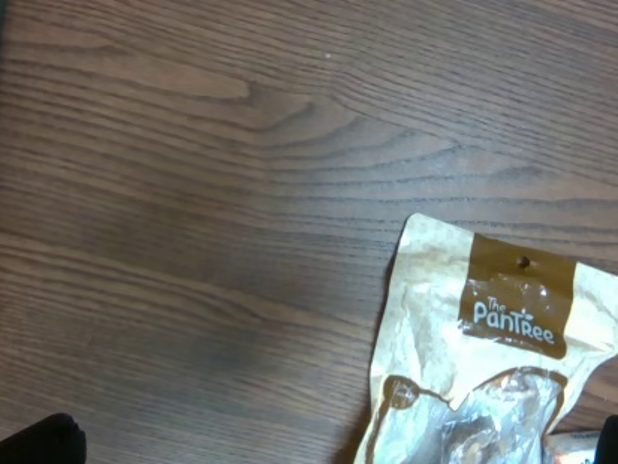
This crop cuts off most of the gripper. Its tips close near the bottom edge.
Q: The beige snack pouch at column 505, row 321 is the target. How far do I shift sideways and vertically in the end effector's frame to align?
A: right: 10.2 cm, down: 8.1 cm
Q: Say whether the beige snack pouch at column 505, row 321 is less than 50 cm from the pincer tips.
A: yes
